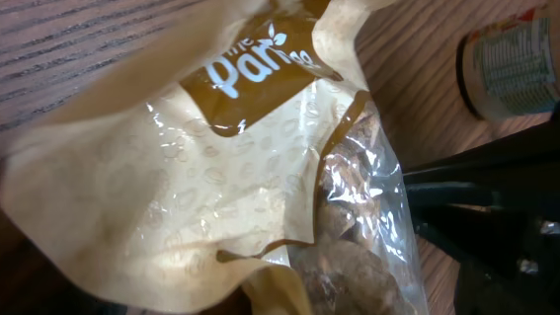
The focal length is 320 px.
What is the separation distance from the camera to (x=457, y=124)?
0.696ft

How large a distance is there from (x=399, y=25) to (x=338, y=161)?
0.118 metres

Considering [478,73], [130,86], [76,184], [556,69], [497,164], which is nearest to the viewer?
[76,184]

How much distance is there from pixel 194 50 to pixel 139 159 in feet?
0.161

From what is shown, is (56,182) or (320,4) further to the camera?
(320,4)

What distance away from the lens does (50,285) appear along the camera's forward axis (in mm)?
90

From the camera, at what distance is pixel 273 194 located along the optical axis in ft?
0.345

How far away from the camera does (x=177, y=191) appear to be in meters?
0.088

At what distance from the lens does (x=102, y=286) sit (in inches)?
3.25

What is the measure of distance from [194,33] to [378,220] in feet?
0.313

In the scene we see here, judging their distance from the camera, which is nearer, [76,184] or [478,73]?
[76,184]

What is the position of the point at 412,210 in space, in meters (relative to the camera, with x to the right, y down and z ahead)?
(0.060, 0.024, 0.145)

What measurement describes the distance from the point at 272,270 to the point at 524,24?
0.203 m

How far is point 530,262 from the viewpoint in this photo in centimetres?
12.3

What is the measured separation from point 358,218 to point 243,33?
3.03 inches

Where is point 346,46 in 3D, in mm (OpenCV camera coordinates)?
(30, -50, 146)

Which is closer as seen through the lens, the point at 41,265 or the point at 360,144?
the point at 41,265

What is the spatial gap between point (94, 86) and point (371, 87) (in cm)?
12.7

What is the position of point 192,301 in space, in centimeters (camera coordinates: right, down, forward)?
(-2.5, 4.2, 9.2)

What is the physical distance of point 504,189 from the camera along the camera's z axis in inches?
4.55

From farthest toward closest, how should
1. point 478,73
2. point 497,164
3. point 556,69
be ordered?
point 478,73 > point 556,69 > point 497,164

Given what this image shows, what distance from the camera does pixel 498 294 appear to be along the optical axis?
0.138 metres

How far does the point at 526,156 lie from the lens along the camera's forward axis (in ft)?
0.395
